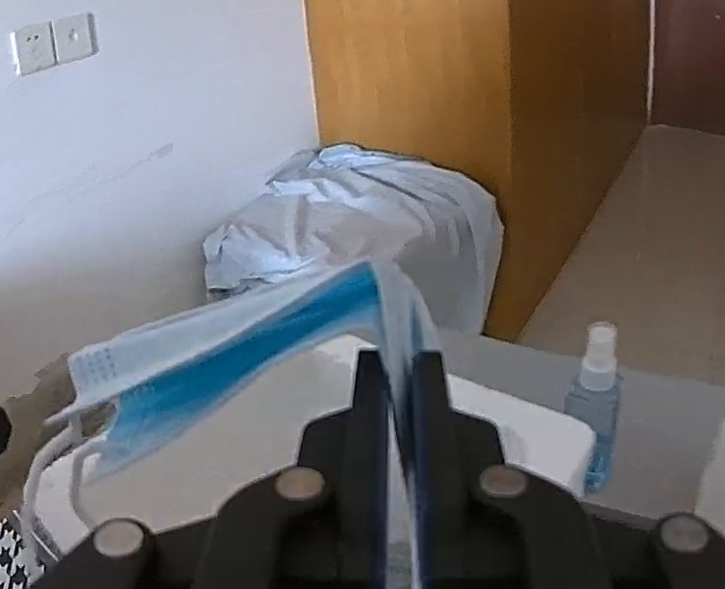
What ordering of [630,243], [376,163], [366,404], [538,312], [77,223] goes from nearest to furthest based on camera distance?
[366,404]
[77,223]
[376,163]
[538,312]
[630,243]

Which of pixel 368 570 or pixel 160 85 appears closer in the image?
pixel 368 570

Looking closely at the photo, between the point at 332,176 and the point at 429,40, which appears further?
the point at 332,176

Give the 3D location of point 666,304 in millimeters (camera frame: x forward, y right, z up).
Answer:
(1787, 1012, -56)

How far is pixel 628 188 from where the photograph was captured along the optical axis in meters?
2.56

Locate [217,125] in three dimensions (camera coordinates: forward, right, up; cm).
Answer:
(135.0, -35.3, 40.0)

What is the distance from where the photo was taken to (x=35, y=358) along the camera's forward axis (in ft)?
3.60

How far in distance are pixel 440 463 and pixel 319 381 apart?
198mm

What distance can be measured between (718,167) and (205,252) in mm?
2700

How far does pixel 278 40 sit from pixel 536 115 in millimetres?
716

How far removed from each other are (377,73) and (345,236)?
0.49 metres

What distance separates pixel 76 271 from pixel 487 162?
1.00m

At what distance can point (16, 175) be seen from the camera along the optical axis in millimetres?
967

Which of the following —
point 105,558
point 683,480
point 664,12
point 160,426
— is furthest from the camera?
point 664,12

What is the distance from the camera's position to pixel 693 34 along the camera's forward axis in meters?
2.91

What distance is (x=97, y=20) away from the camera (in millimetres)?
1002

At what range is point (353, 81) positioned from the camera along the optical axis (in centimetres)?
151.4

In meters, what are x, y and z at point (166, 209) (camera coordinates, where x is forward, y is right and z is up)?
(1.298, -0.453, 0.185)

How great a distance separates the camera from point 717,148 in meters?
2.91

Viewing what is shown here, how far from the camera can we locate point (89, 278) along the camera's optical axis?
1167 mm

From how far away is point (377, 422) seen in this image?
0.328 ft

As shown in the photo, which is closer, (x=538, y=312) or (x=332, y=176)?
(x=332, y=176)

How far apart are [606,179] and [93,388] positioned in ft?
8.75
